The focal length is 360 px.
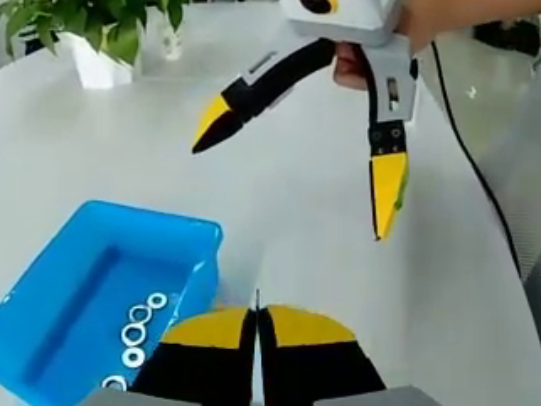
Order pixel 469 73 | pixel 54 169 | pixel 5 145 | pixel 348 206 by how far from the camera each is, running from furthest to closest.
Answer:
pixel 469 73
pixel 5 145
pixel 54 169
pixel 348 206

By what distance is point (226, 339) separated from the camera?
94 mm

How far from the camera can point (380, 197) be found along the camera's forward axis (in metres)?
0.236

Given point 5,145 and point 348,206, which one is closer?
point 348,206

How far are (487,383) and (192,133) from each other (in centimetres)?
43.6

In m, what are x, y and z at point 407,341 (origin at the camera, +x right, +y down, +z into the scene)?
(0.097, 0.102, 0.229)

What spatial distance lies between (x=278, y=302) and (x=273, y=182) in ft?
0.504

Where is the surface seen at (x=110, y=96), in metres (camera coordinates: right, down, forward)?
(-0.294, -0.188, 0.584)

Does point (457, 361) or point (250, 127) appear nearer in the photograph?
point (457, 361)

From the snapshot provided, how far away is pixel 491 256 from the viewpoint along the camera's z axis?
28.2 centimetres

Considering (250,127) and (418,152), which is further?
(250,127)

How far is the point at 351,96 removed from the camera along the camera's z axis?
56.8 centimetres

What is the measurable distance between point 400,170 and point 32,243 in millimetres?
333

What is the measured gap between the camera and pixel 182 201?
0.355 metres

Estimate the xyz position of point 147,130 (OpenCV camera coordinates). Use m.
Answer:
(-0.175, -0.100, 0.477)

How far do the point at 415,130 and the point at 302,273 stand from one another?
0.998 feet

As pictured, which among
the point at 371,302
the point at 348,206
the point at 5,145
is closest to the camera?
the point at 371,302

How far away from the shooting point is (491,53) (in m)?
4.002

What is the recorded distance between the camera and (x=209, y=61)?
73.1 cm

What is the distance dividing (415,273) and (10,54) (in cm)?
65.0

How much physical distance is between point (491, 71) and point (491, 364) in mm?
4295

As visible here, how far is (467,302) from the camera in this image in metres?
0.249

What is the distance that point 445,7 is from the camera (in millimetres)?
218
